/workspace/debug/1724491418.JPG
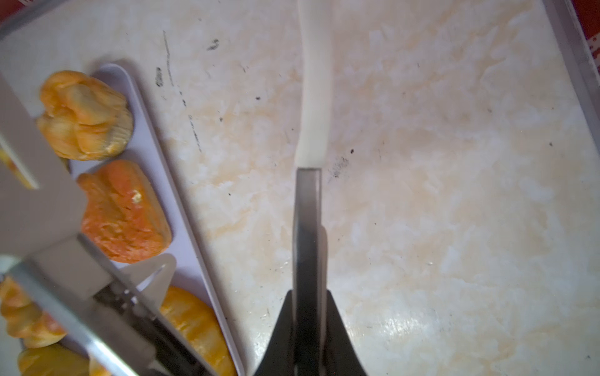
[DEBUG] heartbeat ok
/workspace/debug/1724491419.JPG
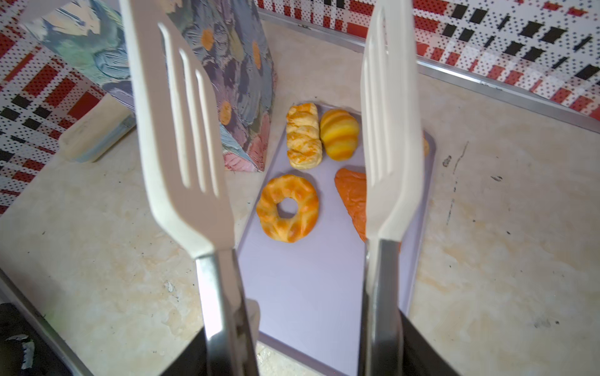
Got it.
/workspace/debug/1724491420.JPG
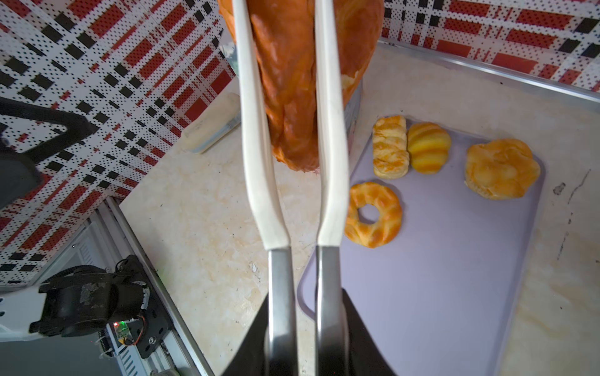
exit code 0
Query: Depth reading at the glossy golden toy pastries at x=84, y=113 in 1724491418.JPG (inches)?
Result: 8
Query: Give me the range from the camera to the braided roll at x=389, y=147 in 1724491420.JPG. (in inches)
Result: 14
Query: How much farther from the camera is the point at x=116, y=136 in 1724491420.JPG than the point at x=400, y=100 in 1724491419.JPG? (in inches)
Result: 19
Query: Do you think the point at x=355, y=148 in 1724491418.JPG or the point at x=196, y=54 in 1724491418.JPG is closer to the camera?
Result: point at x=355, y=148 in 1724491418.JPG
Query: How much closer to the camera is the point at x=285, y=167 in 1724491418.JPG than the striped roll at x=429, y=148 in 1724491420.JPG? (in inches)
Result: 5
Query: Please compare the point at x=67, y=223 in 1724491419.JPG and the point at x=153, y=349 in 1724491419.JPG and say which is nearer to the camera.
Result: point at x=153, y=349 in 1724491419.JPG
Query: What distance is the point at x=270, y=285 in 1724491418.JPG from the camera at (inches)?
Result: 8
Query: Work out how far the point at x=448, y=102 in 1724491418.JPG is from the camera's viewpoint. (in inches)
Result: 7
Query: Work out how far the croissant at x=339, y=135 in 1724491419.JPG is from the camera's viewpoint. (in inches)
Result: 14
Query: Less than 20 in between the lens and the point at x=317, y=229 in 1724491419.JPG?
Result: yes
